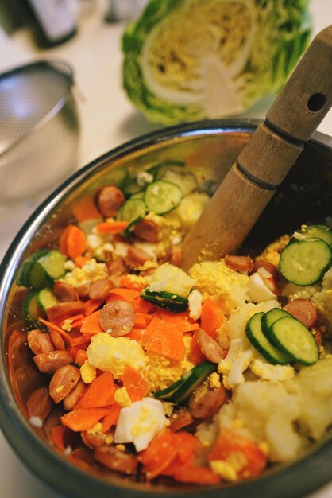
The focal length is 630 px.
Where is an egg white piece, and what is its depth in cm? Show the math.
Position in the image: (140, 422)
Edge pixels: (116, 442), (161, 403)
Size in pixels = sqrt((161 - 116)^2 + (442 - 403)^2) = 60 px
True size ≈ 2.7 cm
Distance = focal length * true size / size in pixels = 630 * 2.7 / 60 = 28.4 cm
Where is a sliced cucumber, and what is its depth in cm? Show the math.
Position in the image: (187, 383)
Edge pixels: (162, 398), (214, 363)
Size in pixels = sqrt((214 - 162)^2 + (398 - 363)^2) = 63 px
True size ≈ 2.9 cm
Distance = focal length * true size / size in pixels = 630 * 2.9 / 63 = 29.0 cm
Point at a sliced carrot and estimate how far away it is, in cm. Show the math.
Position in the image: (241, 448)
Edge pixels: (217, 439), (264, 468)
Size in pixels = sqrt((264 - 217)^2 + (468 - 439)^2) = 55 px
True size ≈ 2.2 cm
Distance = focal length * true size / size in pixels = 630 * 2.2 / 55 = 25.2 cm
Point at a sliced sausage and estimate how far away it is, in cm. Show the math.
Position in the image: (116, 459)
Edge pixels: (94, 451), (137, 467)
Size in pixels = sqrt((137 - 94)^2 + (467 - 451)^2) = 46 px
True size ≈ 2.0 cm
Distance = focal length * true size / size in pixels = 630 * 2.0 / 46 = 27.4 cm
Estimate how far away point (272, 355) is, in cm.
28.1
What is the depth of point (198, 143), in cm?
36.0
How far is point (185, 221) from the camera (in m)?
0.370
